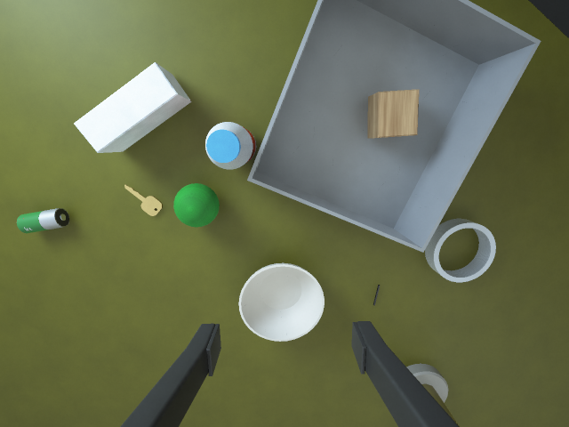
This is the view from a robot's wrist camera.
camera to the block at (393, 114) longer than camera to the bowl at (281, 302)?
(A) No (B) Yes
Answer: A
distance from camera to the bin at (370, 60)?
(A) 19 centimeters (B) 5 centimeters (C) 10 centimeters (D) 36 centimeters
Answer: D
How far does the key at (147, 202) lie from the point of view of this shot?
(A) 80 centimeters (B) 19 centimeters (C) 39 centimeters (D) 9 centimeters
Answer: C
is the bottle at (229, 145) behind the ball at (196, 205) depth-wise
(A) Yes (B) No
Answer: B
What depth would a depth sensor at the camera report for the spot at (171, 121)?
(A) 55 centimeters (B) 37 centimeters
Answer: B
Where along the depth axis is the spot at (267, 149), counting from the camera?
(A) 9 centimeters (B) 38 centimeters (C) 4 centimeters (D) 19 centimeters
Answer: B
